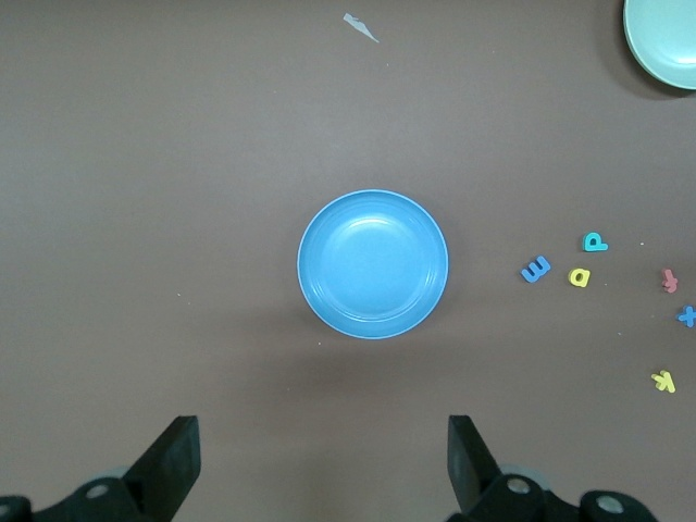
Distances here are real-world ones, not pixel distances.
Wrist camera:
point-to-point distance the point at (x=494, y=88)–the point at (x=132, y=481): 0.573m
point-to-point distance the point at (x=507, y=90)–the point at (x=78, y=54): 0.555m
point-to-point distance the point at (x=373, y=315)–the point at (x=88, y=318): 0.398m
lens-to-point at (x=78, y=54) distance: 0.537m
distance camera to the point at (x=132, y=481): 0.113m
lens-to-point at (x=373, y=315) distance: 0.575m
